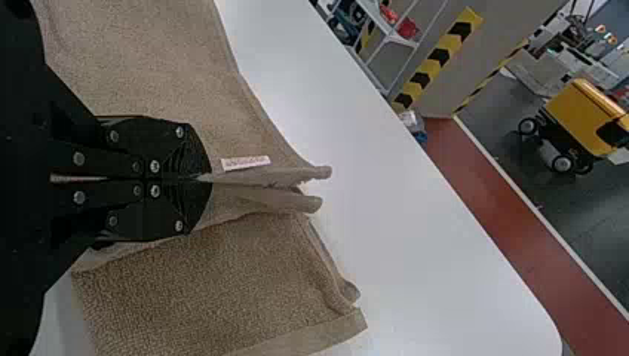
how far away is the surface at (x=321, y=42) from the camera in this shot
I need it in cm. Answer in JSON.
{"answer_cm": 55.4}
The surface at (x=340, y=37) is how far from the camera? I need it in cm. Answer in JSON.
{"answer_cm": 284.1}
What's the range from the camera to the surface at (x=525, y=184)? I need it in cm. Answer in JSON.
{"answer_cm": 284.5}
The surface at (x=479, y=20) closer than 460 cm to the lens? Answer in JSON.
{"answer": true}
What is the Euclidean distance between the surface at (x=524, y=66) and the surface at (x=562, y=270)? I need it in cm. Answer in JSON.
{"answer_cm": 461.1}
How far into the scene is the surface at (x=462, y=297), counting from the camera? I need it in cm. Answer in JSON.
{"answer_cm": 32.2}
